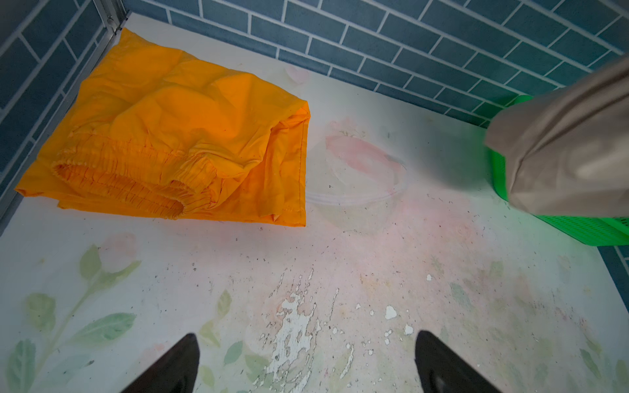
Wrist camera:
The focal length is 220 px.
Of the two, the spot at [96, 361] and the orange shorts seen at [177, 142], the farther is the orange shorts seen at [177, 142].
Straight-line distance, the spot at [72, 123] to the orange shorts seen at [177, 142]: 11.5 cm.
From where the picture was taken, the spot at [224, 203] is about 31.3 cm away.
